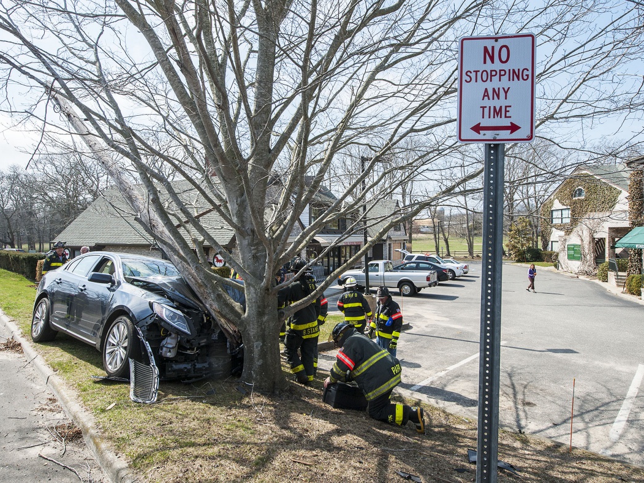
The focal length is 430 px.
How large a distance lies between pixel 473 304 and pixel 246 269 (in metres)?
13.6

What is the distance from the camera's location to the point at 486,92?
7.86 ft

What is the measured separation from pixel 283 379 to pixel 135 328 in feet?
6.00

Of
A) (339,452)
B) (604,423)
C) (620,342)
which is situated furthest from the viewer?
(620,342)

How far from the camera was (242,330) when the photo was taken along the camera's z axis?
17.0 feet

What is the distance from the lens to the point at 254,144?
16.5 feet

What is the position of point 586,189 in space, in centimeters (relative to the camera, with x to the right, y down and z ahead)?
(1657, -328, 2715)

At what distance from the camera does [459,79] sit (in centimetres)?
241

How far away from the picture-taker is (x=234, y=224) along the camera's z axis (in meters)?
4.88

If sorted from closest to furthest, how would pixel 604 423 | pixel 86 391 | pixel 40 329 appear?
pixel 86 391
pixel 604 423
pixel 40 329

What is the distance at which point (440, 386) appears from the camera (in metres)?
6.93

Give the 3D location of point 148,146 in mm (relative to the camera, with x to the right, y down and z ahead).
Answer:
(-1800, -988, 4513)

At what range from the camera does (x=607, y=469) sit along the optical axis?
4.35m

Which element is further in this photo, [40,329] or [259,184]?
[40,329]

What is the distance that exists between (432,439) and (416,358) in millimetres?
4094

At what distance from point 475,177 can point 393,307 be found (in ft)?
10.2

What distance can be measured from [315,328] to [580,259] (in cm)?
3199

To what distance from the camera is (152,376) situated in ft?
15.2

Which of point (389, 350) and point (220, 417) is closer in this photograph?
point (220, 417)

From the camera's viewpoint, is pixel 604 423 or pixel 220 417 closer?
pixel 220 417

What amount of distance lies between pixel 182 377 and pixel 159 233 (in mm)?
2031

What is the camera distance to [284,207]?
5753mm

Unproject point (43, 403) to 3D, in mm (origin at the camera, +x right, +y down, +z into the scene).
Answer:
(-2980, 1731, 4663)
